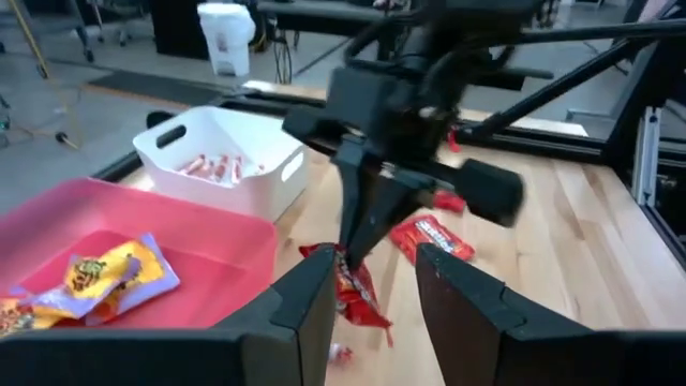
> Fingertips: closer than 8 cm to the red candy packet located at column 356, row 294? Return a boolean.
false
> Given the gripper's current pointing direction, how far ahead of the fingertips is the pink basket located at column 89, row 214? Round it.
27 cm from the fingertips.
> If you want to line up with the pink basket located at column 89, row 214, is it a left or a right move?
The answer is left.
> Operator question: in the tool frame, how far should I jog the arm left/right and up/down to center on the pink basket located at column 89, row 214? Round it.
Shift 31 cm left and 10 cm down.
